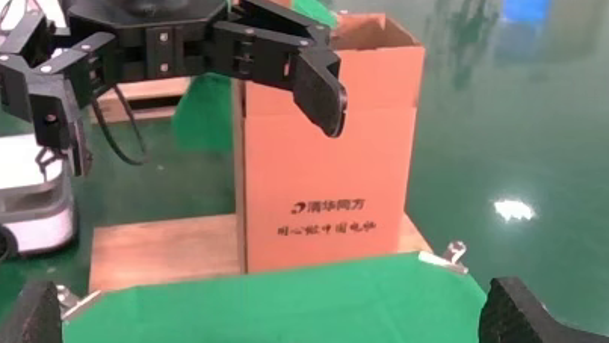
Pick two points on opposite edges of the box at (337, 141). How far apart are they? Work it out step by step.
Physical size ≈ 41.0 cm
Endpoints: (236, 145), (411, 139)
Apparent size = √((411 - 236)² + (145 - 139)²) = 175 px
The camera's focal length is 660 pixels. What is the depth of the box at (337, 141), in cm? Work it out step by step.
Depth = focal length · physical size / apparent size = 660 · 41.0 / 175 = 154.6 cm
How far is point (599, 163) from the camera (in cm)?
253.8
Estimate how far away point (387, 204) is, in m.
1.619
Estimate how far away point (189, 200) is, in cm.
231.5
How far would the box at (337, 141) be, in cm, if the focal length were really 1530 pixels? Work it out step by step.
Depth = focal length · physical size / apparent size = 1530 · 41.0 / 175 = 358.5 cm
